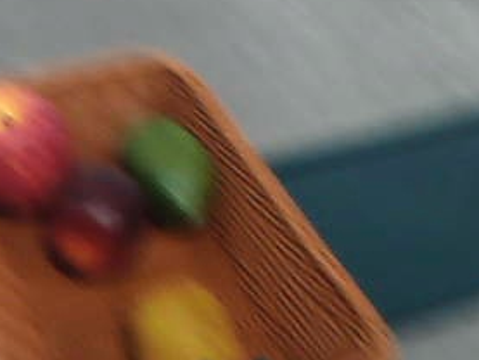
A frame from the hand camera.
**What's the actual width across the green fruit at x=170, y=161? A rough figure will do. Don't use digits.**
five centimetres

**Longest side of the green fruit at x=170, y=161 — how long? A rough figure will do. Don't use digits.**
seven centimetres

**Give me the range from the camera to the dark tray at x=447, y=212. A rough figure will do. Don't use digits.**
fifty-seven centimetres

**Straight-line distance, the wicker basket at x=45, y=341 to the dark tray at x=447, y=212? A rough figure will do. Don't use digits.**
thirty centimetres

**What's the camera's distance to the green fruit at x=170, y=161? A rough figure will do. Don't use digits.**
forty-nine centimetres

